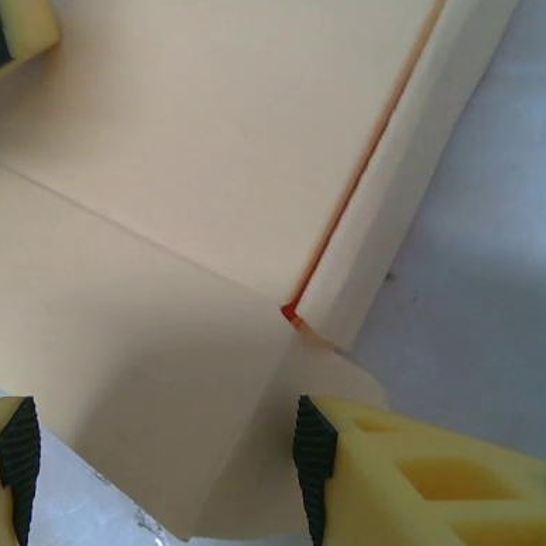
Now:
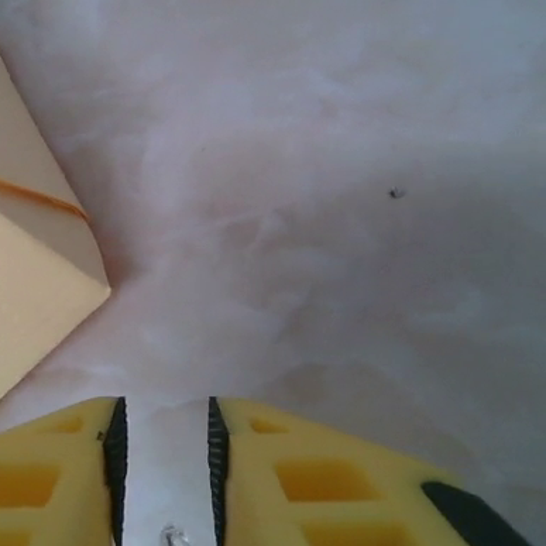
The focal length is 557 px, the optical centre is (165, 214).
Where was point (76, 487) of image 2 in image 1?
on the gripper
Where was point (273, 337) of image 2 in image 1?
out of view
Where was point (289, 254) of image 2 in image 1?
out of view
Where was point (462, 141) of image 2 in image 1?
out of view
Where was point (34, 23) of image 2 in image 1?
out of view
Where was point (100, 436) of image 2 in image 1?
on the gripper
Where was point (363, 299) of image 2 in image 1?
out of view
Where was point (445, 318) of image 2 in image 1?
out of view
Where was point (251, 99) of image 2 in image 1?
out of view
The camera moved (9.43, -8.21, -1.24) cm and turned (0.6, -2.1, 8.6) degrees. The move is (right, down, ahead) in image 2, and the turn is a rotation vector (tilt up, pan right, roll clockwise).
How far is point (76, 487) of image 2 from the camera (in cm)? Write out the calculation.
Same point in image 1: it moves with the camera, so can't triangulate
Depth: about 6.3 cm
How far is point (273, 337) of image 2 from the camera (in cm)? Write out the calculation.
Same point in image 1: out of view, so can't triangulate
Depth: about 11.6 cm
